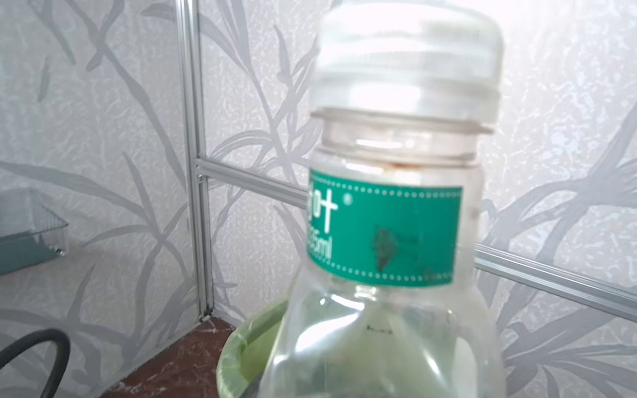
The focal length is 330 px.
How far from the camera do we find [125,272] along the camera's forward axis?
784 millimetres

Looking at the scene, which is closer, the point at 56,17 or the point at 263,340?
the point at 263,340

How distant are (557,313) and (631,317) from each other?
0.095 metres

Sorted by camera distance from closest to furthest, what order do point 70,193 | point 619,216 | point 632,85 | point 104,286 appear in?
point 632,85 → point 619,216 → point 70,193 → point 104,286

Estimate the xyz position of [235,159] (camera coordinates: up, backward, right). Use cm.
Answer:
(8.4, -78.9, -18.6)

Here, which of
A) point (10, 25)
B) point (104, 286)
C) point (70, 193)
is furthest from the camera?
point (104, 286)

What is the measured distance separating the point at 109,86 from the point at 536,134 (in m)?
0.741

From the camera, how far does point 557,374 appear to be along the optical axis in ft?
1.633

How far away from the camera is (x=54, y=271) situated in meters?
0.675

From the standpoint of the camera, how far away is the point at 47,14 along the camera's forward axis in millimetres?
574

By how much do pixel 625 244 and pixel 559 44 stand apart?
27.2cm

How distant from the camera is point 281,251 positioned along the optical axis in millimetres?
782

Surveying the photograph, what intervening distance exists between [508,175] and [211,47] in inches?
25.25

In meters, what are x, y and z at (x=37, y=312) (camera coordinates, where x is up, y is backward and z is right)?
(-0.192, -0.668, -0.504)

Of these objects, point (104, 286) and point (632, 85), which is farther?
point (104, 286)

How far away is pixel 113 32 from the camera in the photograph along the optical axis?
0.650 meters

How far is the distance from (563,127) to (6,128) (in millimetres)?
828

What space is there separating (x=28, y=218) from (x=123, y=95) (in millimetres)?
254

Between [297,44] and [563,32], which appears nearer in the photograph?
[563,32]

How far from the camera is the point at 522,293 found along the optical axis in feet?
1.638

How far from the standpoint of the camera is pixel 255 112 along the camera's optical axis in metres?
0.719

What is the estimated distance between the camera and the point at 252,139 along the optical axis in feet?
2.436

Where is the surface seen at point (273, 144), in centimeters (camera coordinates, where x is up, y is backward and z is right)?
(10.7, -71.6, -9.0)
